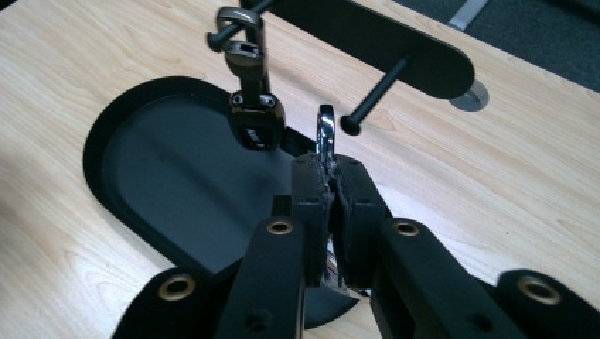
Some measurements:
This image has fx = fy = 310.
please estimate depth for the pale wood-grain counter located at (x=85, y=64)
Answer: Measured from the camera, the pale wood-grain counter located at (x=85, y=64) is 360 millimetres away.
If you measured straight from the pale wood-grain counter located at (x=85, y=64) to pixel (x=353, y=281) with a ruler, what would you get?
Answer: A straight line from the pale wood-grain counter located at (x=85, y=64) to pixel (x=353, y=281) would be 415 millimetres long.
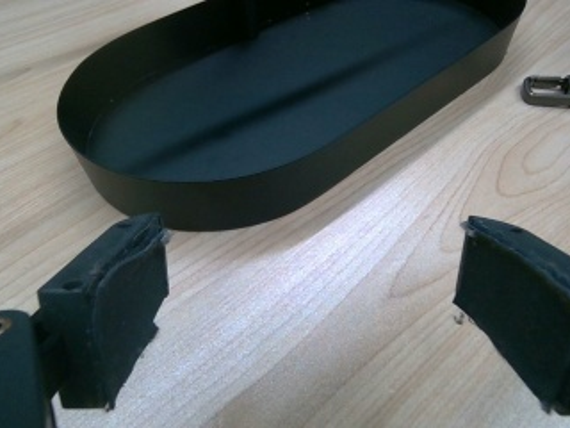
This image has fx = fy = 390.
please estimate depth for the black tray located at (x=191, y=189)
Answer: Measured from the camera, the black tray located at (x=191, y=189) is 147 millimetres away.
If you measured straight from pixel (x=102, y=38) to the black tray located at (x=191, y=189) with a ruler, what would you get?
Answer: A straight line from pixel (x=102, y=38) to the black tray located at (x=191, y=189) would be 217 millimetres long.
